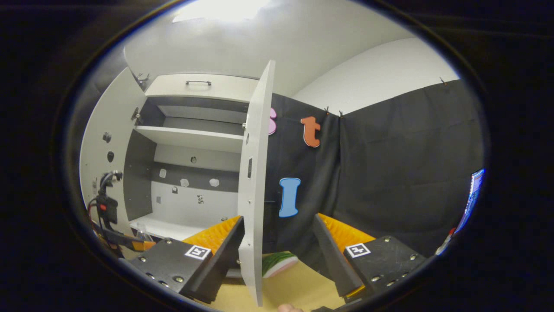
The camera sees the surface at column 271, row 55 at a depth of 58.0 inches.
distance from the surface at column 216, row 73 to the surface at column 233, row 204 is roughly 29.5 inches
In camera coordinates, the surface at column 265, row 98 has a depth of 9.1 inches.
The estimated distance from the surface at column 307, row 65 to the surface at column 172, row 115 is 82.2 inches.
